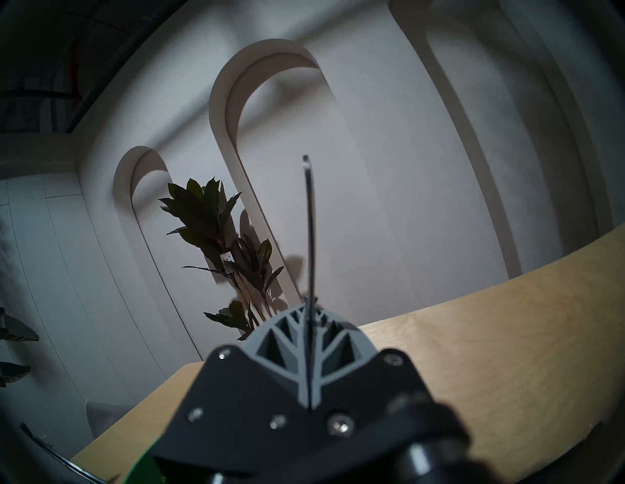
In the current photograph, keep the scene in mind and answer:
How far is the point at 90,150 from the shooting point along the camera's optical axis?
76.50 inches

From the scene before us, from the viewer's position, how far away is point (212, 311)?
203.9 cm

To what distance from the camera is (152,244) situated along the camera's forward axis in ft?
6.972

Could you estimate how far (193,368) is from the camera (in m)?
0.603

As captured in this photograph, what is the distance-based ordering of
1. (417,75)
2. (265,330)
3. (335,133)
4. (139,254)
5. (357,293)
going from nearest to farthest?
(265,330) < (417,75) < (335,133) < (357,293) < (139,254)

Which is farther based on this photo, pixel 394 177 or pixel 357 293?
pixel 357 293

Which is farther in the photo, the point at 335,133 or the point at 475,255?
the point at 335,133

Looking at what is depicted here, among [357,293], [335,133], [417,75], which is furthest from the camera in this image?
[357,293]

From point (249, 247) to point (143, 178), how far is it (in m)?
1.386

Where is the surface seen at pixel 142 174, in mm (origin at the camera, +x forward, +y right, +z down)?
(2013, -1533, -622)

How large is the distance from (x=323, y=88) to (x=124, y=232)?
205.0cm

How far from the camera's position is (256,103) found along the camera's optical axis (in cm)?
158.9

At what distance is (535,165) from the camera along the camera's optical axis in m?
1.143

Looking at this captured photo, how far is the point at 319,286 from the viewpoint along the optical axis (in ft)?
5.582

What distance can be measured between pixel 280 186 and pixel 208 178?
498mm

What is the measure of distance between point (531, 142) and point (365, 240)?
1.163m

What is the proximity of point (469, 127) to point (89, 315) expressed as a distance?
318.8 centimetres

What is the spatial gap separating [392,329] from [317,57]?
1.475 m

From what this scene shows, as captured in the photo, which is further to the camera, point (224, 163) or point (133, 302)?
point (133, 302)

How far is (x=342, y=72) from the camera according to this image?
1.224 meters

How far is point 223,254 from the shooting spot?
145.2 centimetres

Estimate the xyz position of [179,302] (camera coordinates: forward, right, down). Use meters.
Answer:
(2.157, -1.233, 0.574)

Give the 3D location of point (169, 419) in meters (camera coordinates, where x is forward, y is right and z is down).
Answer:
(0.388, -0.268, 0.341)
